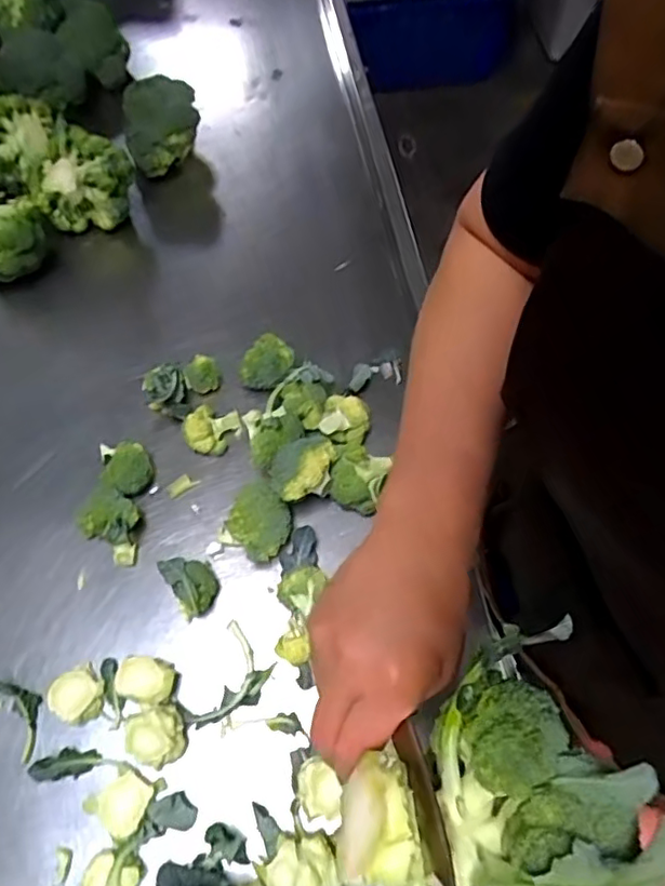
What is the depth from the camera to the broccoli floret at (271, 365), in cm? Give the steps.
Edges: (285, 341), (244, 387)
Physical size across the view ≈ 7.0 cm
Size in pixels = √((285 - 244)² + (387 - 341)²) = 62 px
Focal length ≈ 630 px
Distance = focal length × physical size / size in pixels = 630 × 7.0 / 62 = 71.1 cm
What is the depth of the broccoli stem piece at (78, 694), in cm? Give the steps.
Edges: (76, 667), (76, 725)
Physical size across the view ≈ 5.5 cm
Size in pixels = 725 - 667 = 58 px
Distance = focal length × physical size / size in pixels = 630 × 5.5 / 58 = 59.7 cm
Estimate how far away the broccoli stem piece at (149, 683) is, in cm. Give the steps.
Edges: (114, 680), (177, 680)
Physical size across the view ≈ 6.0 cm
Size in pixels = 177 - 114 = 63 px
Distance = focal length × physical size / size in pixels = 630 × 6.0 / 63 = 60.0 cm
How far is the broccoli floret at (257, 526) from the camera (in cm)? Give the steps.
Edges: (234, 498), (285, 544)
Physical size across the view ≈ 6.8 cm
Size in pixels = √((285 - 234)² + (544 - 498)²) = 69 px
Distance = focal length × physical size / size in pixels = 630 × 6.8 / 69 = 62.1 cm
